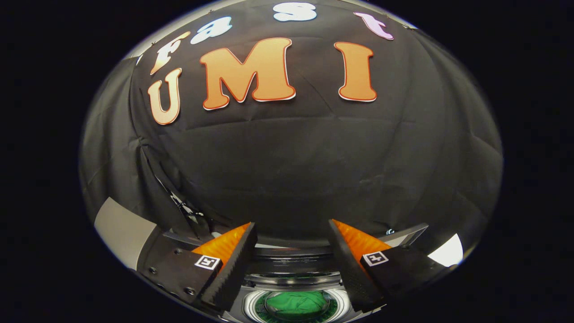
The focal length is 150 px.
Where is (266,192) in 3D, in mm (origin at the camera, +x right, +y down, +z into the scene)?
(-129, 151, 772)

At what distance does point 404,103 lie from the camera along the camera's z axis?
0.453 m

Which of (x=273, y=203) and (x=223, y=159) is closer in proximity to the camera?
(x=223, y=159)

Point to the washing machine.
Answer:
(291, 280)

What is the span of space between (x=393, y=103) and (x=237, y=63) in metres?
0.682

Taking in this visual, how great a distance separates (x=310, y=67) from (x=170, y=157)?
3.155 feet

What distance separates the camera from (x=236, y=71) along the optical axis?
0.429m

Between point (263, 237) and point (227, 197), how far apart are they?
1.746 ft

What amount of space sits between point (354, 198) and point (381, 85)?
0.683 m

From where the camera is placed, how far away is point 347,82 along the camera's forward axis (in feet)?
1.469

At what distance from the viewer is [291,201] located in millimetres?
795

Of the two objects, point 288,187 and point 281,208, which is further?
point 281,208

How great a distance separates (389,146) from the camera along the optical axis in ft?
1.896

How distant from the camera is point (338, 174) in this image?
67.8 cm

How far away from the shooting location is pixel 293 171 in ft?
2.247

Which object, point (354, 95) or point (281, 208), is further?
point (281, 208)

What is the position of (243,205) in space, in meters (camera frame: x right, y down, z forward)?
(-0.292, 0.268, 0.855)

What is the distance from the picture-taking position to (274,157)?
64.8 cm
